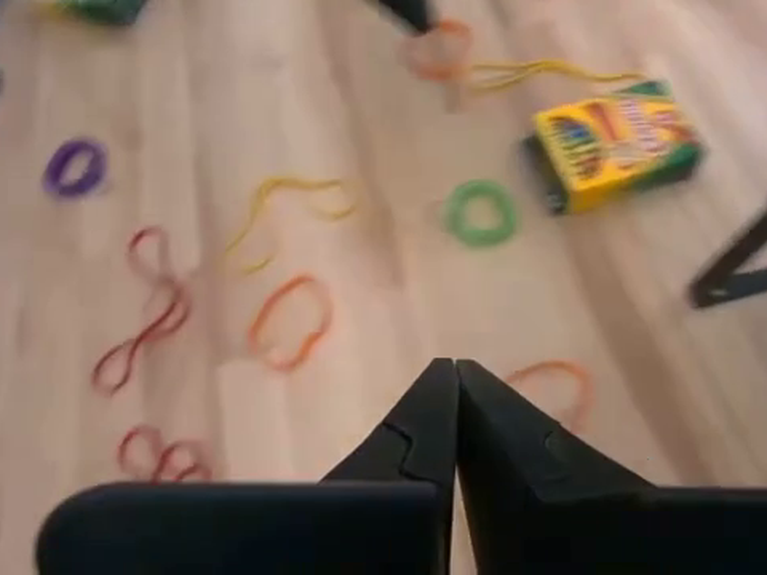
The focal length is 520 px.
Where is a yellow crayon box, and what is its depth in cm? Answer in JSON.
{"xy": [614, 144], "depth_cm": 35.2}
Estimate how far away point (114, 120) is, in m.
0.442
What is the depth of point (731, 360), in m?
0.311
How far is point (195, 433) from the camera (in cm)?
32.4
